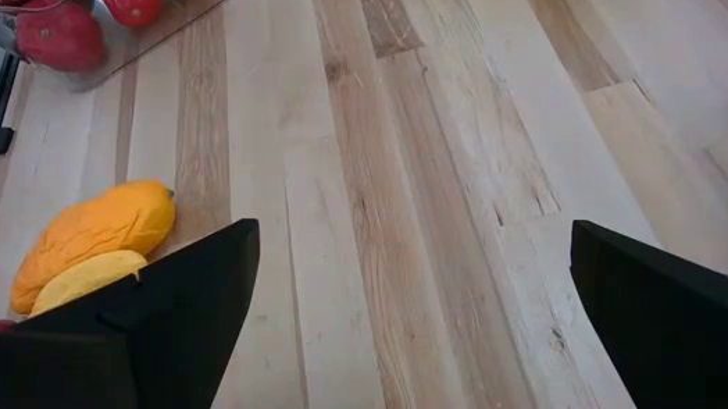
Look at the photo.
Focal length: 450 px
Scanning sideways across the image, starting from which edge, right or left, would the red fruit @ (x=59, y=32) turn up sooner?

left

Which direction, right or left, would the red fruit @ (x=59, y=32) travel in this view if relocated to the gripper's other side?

right

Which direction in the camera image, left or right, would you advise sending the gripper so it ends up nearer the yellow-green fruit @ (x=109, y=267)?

left

